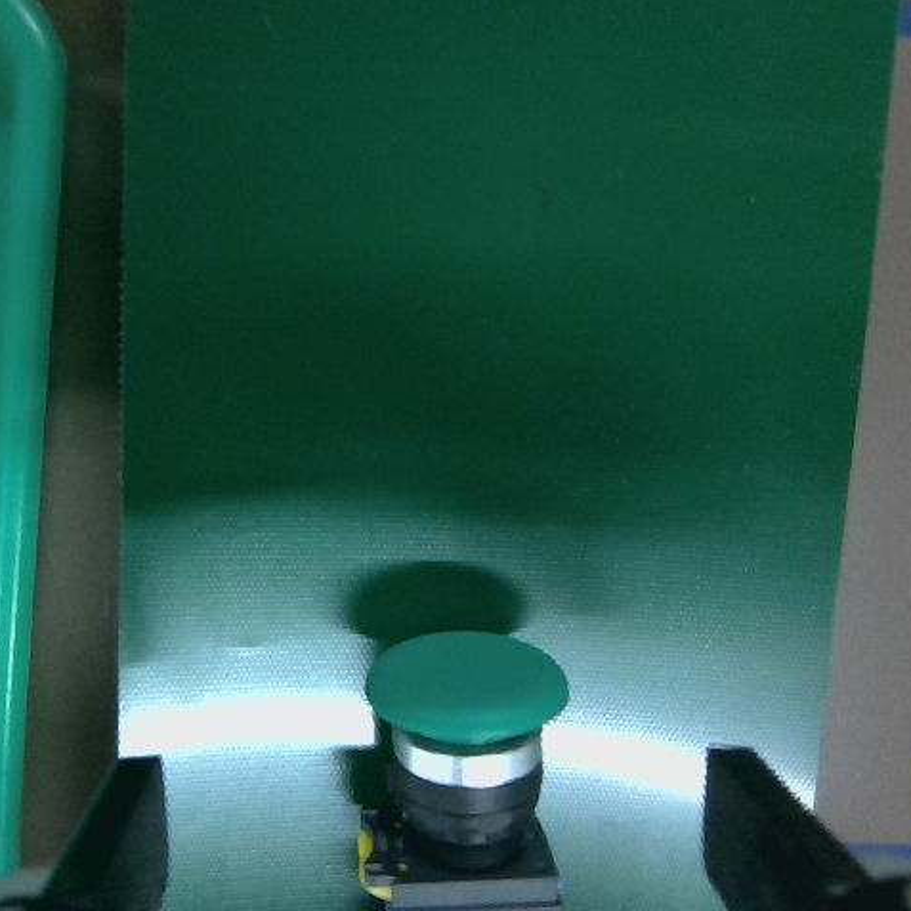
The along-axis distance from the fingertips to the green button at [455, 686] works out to 0.009 m.
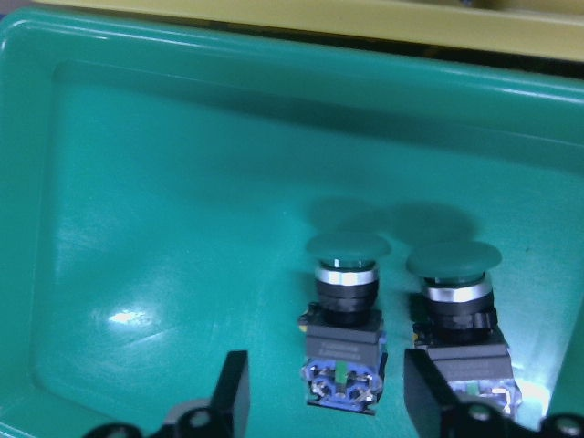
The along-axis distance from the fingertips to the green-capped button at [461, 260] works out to 0.020 m.
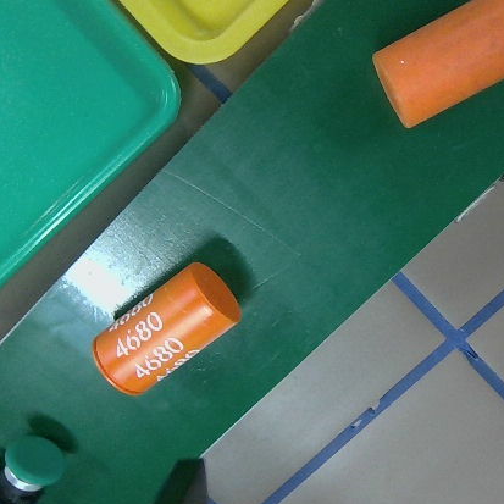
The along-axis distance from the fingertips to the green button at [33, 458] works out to 0.210 m.
